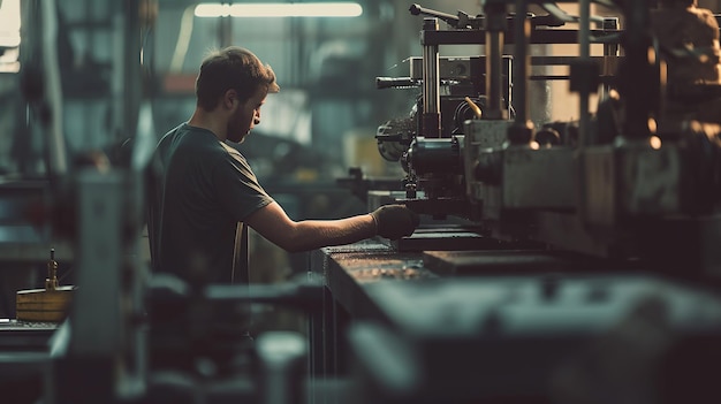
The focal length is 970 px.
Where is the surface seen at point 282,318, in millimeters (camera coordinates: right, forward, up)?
(-387, 4820, -579)

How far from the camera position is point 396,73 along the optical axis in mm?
3410

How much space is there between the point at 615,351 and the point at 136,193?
0.59m

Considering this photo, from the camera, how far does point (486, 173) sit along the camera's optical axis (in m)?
1.65

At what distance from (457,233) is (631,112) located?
50.4 inches

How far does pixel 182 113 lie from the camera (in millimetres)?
5406

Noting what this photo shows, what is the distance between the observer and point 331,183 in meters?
5.08

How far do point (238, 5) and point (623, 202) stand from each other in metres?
4.28

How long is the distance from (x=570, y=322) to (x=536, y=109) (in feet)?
6.55

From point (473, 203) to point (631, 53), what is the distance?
26.0 inches

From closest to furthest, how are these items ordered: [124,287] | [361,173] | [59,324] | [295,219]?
[124,287], [59,324], [361,173], [295,219]

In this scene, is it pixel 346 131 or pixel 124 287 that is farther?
pixel 346 131

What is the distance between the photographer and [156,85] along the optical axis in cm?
541

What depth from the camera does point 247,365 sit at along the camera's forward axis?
3.59 ft

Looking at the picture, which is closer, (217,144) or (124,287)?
(124,287)

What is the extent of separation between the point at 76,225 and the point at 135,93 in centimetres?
21

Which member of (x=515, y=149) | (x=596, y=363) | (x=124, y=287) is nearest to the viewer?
(x=596, y=363)

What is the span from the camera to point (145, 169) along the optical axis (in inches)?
48.4

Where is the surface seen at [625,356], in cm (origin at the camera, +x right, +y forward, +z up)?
(23, 82, -13)

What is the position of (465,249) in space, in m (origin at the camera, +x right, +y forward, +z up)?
(0.26, 2.38, -0.12)

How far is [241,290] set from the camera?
122cm

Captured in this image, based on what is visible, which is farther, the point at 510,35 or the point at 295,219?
the point at 295,219

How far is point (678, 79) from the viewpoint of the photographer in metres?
1.58
